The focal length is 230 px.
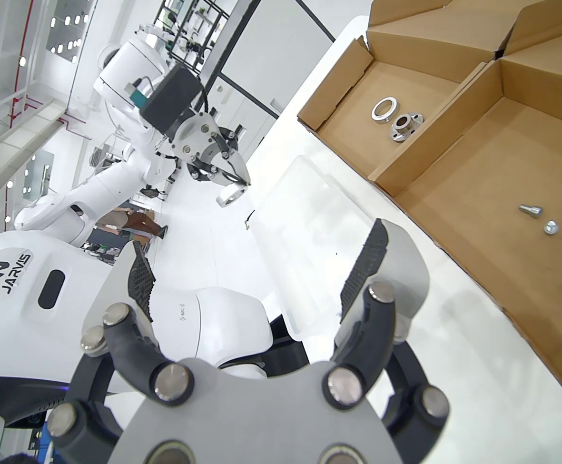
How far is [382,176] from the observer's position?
35.4cm

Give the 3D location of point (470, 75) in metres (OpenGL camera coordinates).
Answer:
(0.250, 0.205, -0.293)

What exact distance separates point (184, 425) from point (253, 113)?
1079 mm

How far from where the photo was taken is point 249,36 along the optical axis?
2.516ft

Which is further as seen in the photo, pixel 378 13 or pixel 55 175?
pixel 55 175

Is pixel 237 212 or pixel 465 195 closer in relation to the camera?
pixel 465 195

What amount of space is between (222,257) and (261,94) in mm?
1751

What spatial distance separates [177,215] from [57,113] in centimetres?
405.9

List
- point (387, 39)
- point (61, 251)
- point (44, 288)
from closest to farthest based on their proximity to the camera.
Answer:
point (44, 288) → point (61, 251) → point (387, 39)

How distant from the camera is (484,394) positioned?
24.8 centimetres

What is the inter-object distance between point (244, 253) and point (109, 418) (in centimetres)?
202.3

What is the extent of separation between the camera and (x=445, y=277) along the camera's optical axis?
0.312 meters

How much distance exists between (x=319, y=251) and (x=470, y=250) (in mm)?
250

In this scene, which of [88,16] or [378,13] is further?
[88,16]

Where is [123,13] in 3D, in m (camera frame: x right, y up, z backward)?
(-2.946, 4.145, -3.680)

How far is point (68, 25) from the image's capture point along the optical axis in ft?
12.069

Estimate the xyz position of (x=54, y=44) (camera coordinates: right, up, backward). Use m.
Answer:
(-4.631, 3.870, -3.818)

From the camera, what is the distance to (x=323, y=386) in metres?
0.058

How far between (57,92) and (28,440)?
646.9 centimetres

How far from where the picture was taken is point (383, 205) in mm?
408

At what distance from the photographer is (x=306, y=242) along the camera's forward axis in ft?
1.695

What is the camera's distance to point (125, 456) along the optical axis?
41mm

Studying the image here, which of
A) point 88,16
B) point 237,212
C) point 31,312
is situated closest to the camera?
point 31,312
